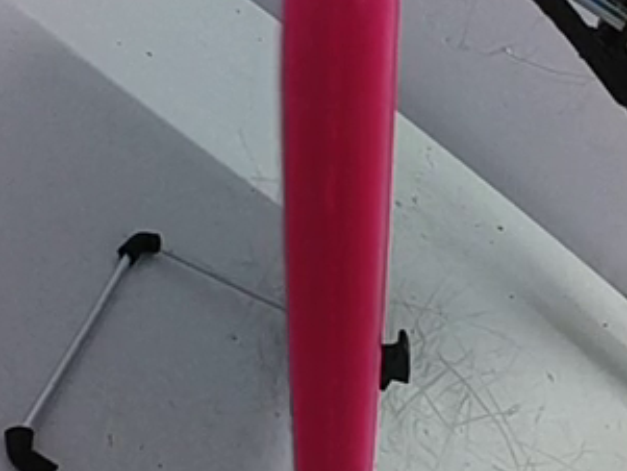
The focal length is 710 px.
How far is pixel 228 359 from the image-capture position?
0.358 meters

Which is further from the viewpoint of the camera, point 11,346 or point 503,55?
point 503,55

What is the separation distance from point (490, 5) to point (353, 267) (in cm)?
64.9

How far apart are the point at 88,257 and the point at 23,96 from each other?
0.406 feet

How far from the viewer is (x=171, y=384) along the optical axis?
0.328 meters

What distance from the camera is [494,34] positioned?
64.7cm

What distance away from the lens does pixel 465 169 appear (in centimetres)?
69.0

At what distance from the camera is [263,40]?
0.635 meters

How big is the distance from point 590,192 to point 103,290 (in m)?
0.524

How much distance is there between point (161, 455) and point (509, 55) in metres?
0.513

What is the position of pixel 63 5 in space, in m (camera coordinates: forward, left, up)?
(0.494, 0.190, 0.171)

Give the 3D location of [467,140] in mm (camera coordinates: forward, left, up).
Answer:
(704, -156, 96)

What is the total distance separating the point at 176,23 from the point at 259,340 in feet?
1.025

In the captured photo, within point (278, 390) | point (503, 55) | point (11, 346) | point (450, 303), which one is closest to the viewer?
point (11, 346)

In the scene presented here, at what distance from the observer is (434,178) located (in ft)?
2.081

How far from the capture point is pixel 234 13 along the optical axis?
2.108 feet

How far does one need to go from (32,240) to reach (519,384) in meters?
0.340

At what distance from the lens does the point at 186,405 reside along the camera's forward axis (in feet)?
1.065

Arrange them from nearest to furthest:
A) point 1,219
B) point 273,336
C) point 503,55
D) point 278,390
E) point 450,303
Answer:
point 1,219 → point 278,390 → point 273,336 → point 450,303 → point 503,55

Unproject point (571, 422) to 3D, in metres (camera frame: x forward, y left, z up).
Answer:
(0.488, -0.189, -0.139)

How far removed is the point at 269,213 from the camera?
464 mm

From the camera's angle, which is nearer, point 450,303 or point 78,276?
point 78,276

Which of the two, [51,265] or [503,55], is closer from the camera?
[51,265]
